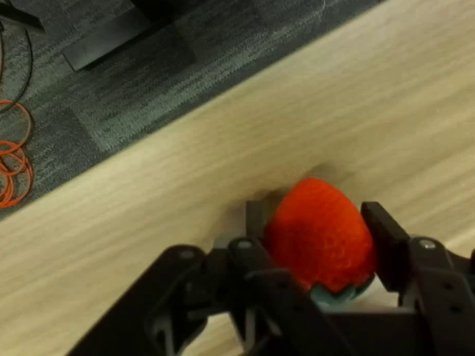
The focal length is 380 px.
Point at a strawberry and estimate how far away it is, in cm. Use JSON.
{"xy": [322, 237], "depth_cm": 14.2}
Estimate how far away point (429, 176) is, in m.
0.19
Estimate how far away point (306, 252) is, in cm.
14.2
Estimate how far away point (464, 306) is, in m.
0.09
